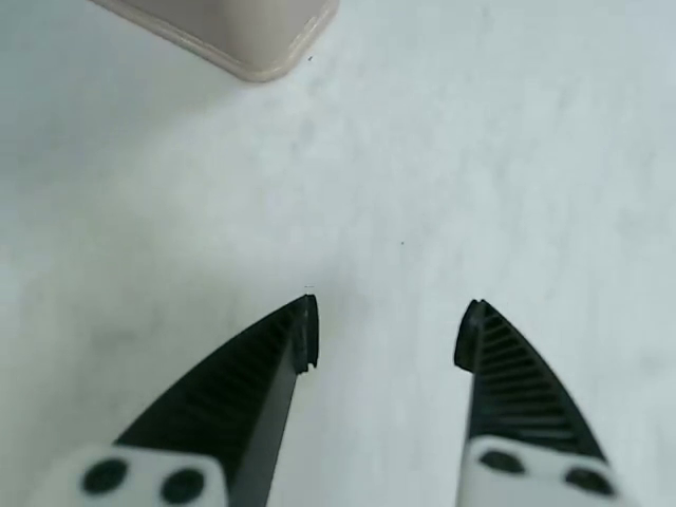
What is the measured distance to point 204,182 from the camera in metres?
0.21

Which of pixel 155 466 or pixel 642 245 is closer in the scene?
pixel 155 466

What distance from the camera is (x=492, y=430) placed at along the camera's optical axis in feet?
0.28

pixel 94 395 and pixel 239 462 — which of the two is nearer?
pixel 239 462

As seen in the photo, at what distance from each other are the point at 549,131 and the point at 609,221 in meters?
0.05

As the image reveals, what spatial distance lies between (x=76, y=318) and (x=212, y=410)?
0.435 ft

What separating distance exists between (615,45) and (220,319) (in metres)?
0.23

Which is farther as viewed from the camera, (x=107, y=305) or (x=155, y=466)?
(x=107, y=305)

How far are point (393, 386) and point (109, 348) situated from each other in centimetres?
11.3

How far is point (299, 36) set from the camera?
217 mm

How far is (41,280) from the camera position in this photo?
20.0 cm

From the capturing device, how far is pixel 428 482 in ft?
0.56

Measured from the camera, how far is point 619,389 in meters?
0.18

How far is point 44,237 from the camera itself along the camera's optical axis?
206 mm

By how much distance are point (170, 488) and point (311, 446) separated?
0.360ft

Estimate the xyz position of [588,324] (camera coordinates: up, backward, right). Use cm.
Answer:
(-2.8, -18.8, 9.5)

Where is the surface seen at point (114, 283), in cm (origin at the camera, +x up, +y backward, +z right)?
(-1.2, -19.9, -9.7)

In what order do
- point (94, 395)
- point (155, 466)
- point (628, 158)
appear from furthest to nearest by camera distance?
point (628, 158) > point (94, 395) > point (155, 466)

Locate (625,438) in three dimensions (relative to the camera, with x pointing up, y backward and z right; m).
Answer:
(-0.067, -0.174, 0.101)

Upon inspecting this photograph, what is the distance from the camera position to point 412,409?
17.9 cm

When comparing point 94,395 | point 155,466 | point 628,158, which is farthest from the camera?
point 628,158

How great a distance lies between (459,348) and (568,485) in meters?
0.05

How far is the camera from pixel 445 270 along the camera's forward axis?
197 millimetres
